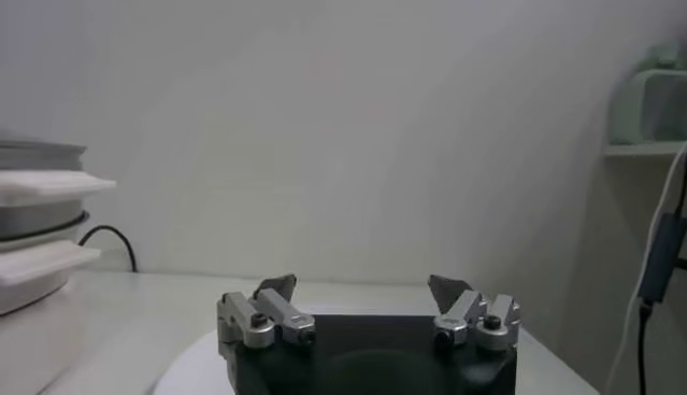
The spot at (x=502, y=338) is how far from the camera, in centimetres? about 14.7 cm
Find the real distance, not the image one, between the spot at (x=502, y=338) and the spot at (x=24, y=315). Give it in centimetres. about 35.2 cm
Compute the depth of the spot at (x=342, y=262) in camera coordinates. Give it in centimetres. about 64.9 cm
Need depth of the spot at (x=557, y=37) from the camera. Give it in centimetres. about 61.9 cm
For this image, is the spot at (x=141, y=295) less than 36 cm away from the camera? nope
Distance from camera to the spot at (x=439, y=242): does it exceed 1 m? nope
